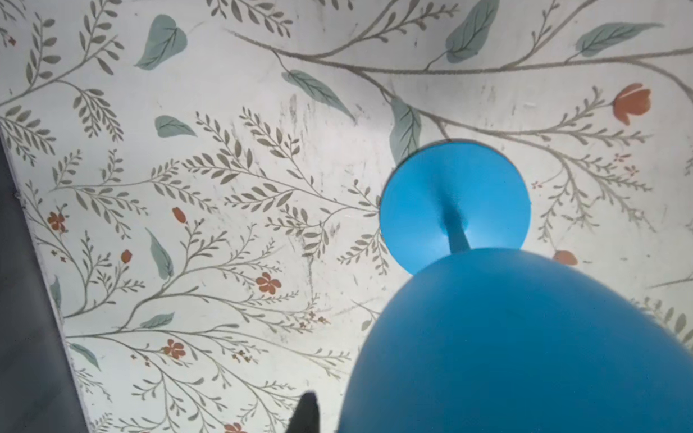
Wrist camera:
Next: depth of the spot at pixel (147, 253) minus depth of the spot at pixel (416, 208). Answer in inches.
Answer:
1.6
The spot at pixel (671, 317) and the spot at pixel (24, 302): distance (inches)?
Answer:
17.3
what's the gap in depth from the spot at pixel (524, 50) to the spot at pixel (24, 302)
Answer in inches.
Answer:
5.6
Report the depth value at the spot at pixel (671, 317). Answer in inches.
Answer:
7.8
How far back from the lens is the spot at pixel (211, 195) (inches)?
Answer:
8.4
How far away from the viewer does the spot at pixel (365, 402) sit (inches)?
Answer:
2.7
